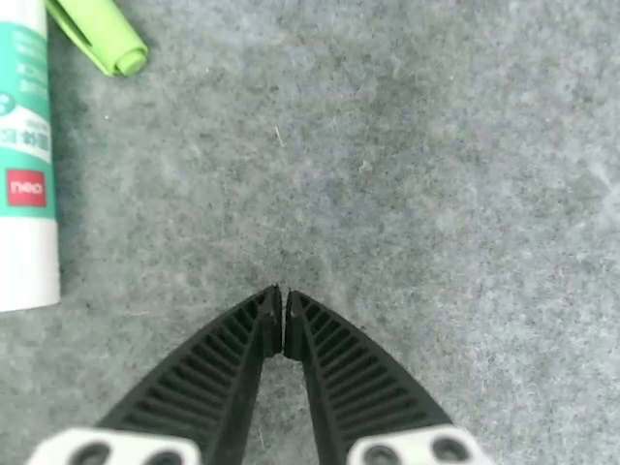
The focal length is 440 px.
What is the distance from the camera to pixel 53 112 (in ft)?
0.390

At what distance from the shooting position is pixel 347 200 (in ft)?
0.444

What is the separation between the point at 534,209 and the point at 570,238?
1.7 centimetres

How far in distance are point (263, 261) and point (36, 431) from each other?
7.5cm

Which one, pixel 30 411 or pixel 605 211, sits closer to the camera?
pixel 30 411

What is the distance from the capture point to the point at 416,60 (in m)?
0.142

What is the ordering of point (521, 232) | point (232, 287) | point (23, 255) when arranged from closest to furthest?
point (23, 255), point (232, 287), point (521, 232)

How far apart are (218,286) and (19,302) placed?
47 mm

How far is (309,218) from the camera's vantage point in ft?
0.435

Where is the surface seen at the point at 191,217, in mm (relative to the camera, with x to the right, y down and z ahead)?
(-37, -4, 125)

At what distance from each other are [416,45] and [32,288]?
0.427 ft

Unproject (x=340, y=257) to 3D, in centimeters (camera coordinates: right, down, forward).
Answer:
(0.6, 0.8, 13.4)

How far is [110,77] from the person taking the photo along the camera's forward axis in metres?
0.122

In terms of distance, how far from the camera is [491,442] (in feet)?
0.467

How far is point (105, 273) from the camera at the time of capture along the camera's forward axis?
120 mm

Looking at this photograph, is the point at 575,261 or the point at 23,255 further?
the point at 575,261

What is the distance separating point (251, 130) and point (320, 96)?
0.079ft

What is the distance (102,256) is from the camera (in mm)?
120

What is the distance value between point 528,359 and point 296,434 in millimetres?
80

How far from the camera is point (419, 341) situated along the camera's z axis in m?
0.139

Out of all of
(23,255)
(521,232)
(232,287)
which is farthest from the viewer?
(521,232)

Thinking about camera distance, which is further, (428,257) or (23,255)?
(428,257)

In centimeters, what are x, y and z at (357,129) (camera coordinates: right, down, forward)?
(1.2, -3.3, 13.7)
